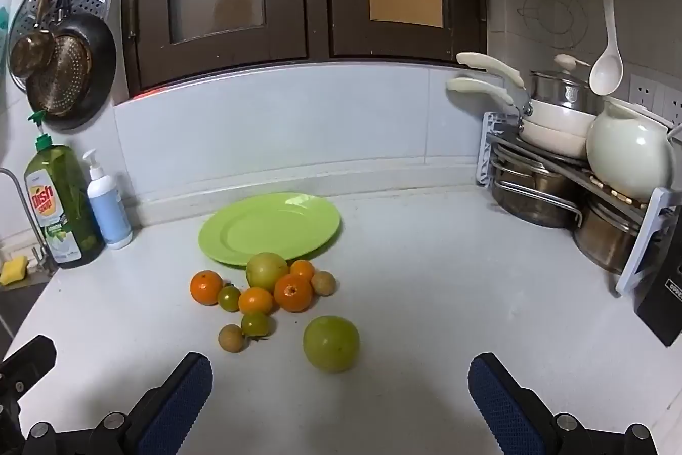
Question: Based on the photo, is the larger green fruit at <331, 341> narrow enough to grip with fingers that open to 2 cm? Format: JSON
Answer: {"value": false}

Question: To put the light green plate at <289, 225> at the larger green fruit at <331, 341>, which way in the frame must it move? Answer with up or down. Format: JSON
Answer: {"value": "down"}

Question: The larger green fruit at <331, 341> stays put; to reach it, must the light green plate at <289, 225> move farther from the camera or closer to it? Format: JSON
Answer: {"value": "closer"}

